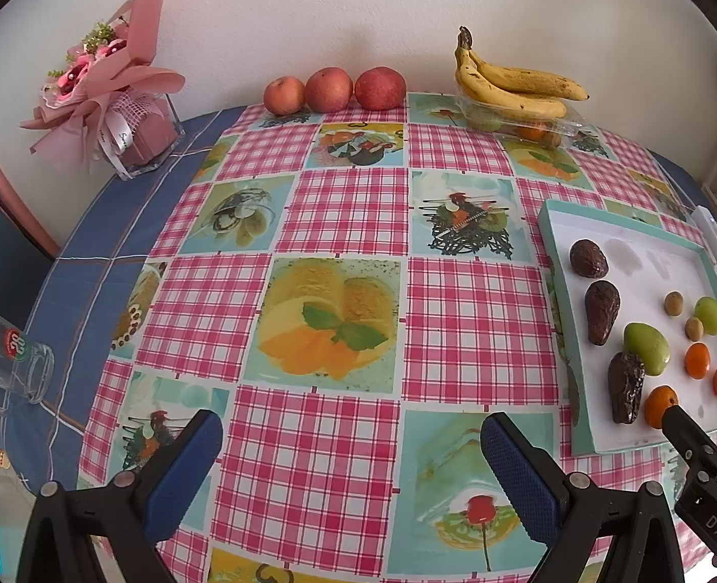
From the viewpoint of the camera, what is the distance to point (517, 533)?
5.40 inches

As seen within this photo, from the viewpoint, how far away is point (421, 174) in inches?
12.37

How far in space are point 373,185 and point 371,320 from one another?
15.5 centimetres

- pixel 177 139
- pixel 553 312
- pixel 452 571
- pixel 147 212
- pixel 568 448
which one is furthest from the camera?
pixel 177 139

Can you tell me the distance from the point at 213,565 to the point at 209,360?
16.2 centimetres

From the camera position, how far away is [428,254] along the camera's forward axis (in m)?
0.261

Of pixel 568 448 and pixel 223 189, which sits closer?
pixel 568 448

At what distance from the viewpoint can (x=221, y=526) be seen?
6.02 inches

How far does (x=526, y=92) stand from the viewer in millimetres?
324

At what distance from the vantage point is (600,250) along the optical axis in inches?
8.52

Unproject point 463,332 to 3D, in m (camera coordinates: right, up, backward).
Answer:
(0.078, -0.029, -0.220)

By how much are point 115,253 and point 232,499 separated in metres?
0.340

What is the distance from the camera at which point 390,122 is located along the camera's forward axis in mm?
392

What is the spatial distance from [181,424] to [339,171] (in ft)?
0.965

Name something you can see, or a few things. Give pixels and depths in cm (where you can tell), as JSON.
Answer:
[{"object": "shallow tray", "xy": [559, 248]}, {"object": "clear plastic box", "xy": [526, 125]}, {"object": "worktop", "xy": [344, 319], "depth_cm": 23.5}]

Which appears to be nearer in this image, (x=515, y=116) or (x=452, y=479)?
(x=452, y=479)

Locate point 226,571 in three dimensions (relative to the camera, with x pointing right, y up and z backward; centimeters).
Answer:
(-9.0, -18.8, -13.3)

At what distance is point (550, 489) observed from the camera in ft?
0.189
